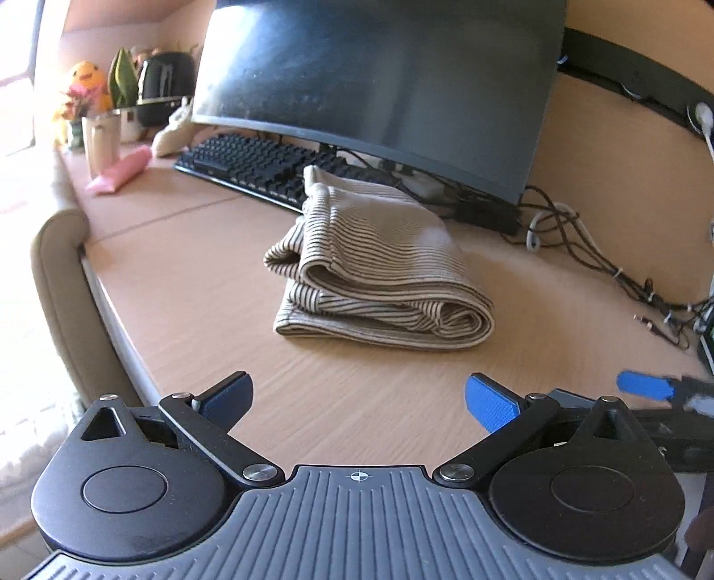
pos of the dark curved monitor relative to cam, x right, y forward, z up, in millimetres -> (38, 371, 282)
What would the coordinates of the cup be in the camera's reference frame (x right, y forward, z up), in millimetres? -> (-482, 456, 291)
